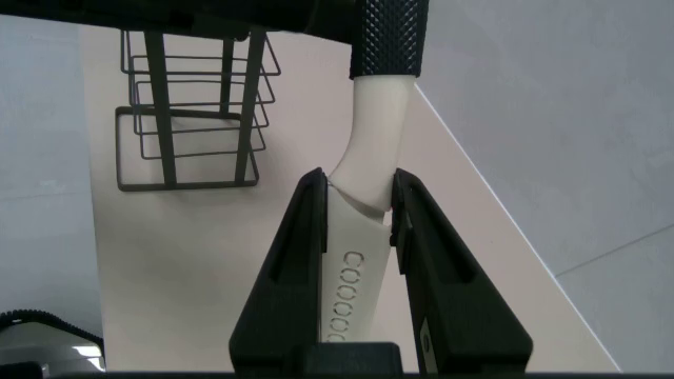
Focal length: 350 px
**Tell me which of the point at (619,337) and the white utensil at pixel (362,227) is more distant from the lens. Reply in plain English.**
The point at (619,337) is the farther one.

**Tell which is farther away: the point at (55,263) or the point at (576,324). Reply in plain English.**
I think the point at (55,263).

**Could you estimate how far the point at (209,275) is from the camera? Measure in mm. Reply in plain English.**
The point at (209,275) sits about 307mm away.

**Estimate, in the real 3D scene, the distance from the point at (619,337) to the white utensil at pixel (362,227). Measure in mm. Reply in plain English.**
About 484mm, straight-line.

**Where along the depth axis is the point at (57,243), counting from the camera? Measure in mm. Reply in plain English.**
Close to 918mm.

